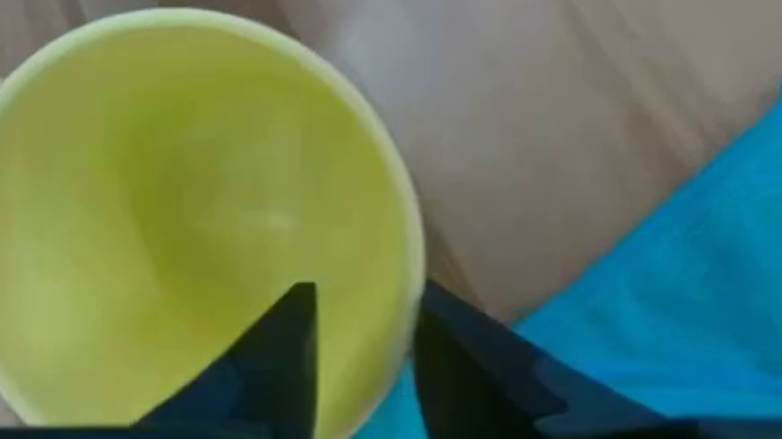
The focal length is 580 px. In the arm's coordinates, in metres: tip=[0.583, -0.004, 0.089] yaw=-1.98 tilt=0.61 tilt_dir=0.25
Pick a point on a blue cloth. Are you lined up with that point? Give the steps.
Blue cloth: pixel (713, 320)
Spot straight below the gripper: (366, 305)
Error right in the picture ≈ 0.071 m
Error up in the picture ≈ -0.006 m
Picture right, in the arm's axes = (cos(yaw), sin(yaw)) = (cos(-1.98), sin(-1.98)) = (-0.398, -0.917)
Picture up, in the arm's axes = (-sin(yaw), cos(yaw)) = (0.917, -0.398)
Move = error right · picture right + error up · picture up = 0.071 · (-0.398, -0.917) + (-0.006) · (0.917, -0.398) = (-0.034, -0.063) m
Goal = tip + move = (0.583, -0.004) + (-0.034, -0.063) = (0.549, -0.067) m
Length of the move = √((-0.034)² + (-0.063)²) = 0.072 m
Lined up (within 0.02 m)? 0.072 ≥ 0.02, so no
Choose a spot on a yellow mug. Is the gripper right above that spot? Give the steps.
Yellow mug: pixel (183, 180)
Spot straight below the gripper: (366, 305)
Error right in the picture ≈ -0.051 m
Error up in the picture ≈ 0.029 m
Picture right, in the arm's axes = (cos(yaw), sin(yaw)) = (cos(-1.98), sin(-1.98)) = (-0.398, -0.917)
Picture up, in the arm's axes = (-sin(yaw), cos(yaw)) = (0.917, -0.398)
Move = error right · picture right + error up · picture up = -0.051 · (-0.398, -0.917) + 0.029 · (0.917, -0.398) = (0.047, 0.035) m
Goal = tip + move = (0.583, -0.004) + (0.047, 0.035) = (0.630, 0.031) m
Length of the move = √(0.047² + 0.035²) = 0.059 m
Lined up (within 0.02 m)? 0.059 ≥ 0.02, so no
